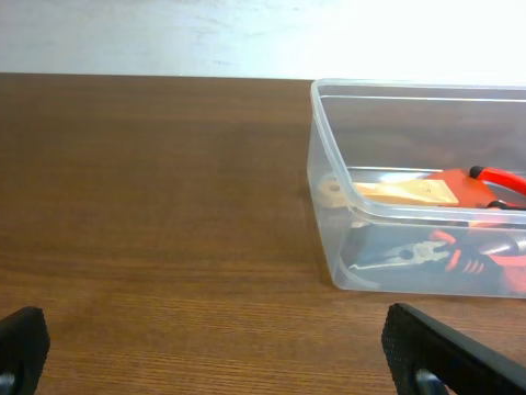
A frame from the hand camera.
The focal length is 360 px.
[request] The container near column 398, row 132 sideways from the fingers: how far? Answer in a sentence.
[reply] Measured sideways from the fingers, the position of the container near column 398, row 132 is 18.5 centimeters right.
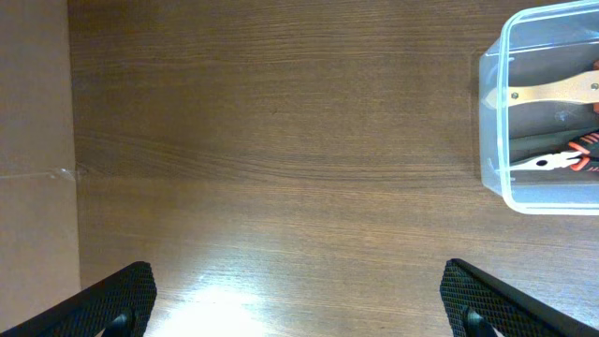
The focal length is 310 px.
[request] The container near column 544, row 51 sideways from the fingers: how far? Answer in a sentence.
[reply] Measured sideways from the fingers, the position of the container near column 544, row 51 is 28.3 centimeters right.
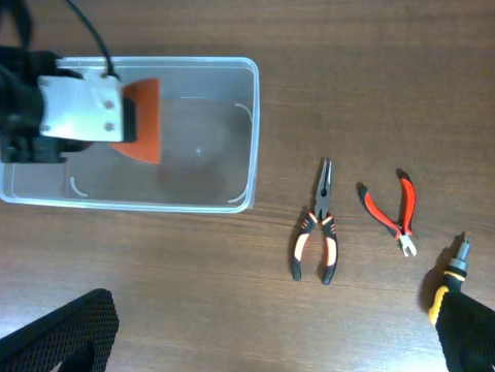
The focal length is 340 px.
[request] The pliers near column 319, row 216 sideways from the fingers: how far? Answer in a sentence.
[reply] Measured sideways from the fingers, the position of the pliers near column 319, row 216 is 5.6 centimeters right.
